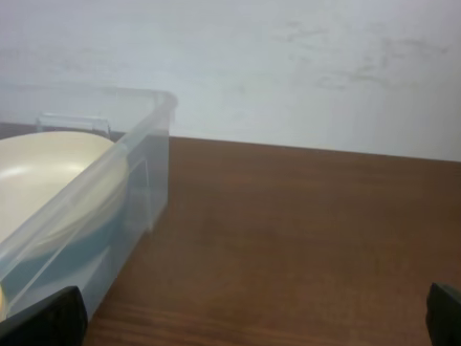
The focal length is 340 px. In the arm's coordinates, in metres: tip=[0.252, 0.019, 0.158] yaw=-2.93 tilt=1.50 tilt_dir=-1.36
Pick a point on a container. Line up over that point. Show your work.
Container: pixel (143, 129)
Where the gripper would land: below the picture
Offset right in the picture ≈ -0.094 m
Offset up in the picture ≈ 0.220 m
Picture right, in the arm's axes = (cos(yaw), sin(yaw)) = (cos(-2.93), sin(-2.93)) = (-0.978, -0.210)
Picture up, in the arm's axes = (-sin(yaw), cos(yaw)) = (0.210, -0.978)
Move = offset right · picture right + offset up · picture up = -0.094 · (-0.978, -0.210) + 0.220 · (0.210, -0.978) = (0.138, -0.195) m
New position = tip + move = (0.252, 0.019) + (0.138, -0.195) = (0.390, -0.176) m
Length of the move = √(0.138² + (-0.195)²) = 0.239 m
Lined up to begin with (within 0.02 m)? 0.239 ≥ 0.02, so no
